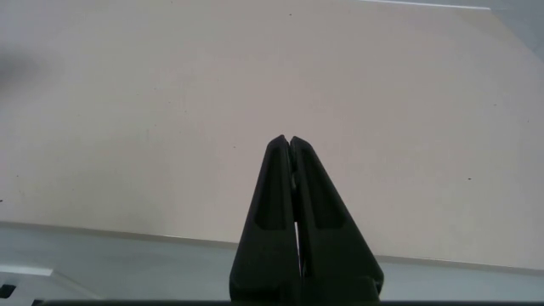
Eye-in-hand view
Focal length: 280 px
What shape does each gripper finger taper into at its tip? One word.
Point

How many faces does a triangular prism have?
It has five faces: two triangles and three rectangles.

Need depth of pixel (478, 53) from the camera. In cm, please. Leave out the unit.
45.1

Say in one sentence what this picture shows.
A black two-fingered gripper points out over an empty pale beige surface with a few small dark specks on it.

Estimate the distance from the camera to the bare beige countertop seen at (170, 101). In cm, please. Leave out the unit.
35.2

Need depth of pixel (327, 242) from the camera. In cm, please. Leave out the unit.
6.9

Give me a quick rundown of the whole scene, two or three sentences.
A flat, light beige surface fills most of the view, with only a few tiny dark specks on it. Two black tapered gripper fingers reach in from the bottom center, nearly touching at their tips. A greyish strip runs along the bottom past the surface's near edge, and there's a soft dark shadow at the upper left.

